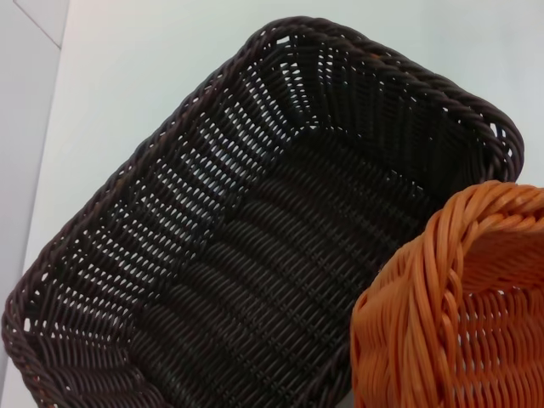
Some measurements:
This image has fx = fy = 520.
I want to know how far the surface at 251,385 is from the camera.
Around 371 millimetres.
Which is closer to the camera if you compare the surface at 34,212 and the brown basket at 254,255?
It looks like the brown basket at 254,255 is nearer.
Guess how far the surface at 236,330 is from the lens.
Depth: 389 millimetres.
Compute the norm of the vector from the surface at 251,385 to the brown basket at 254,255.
That's roughly 96 millimetres.
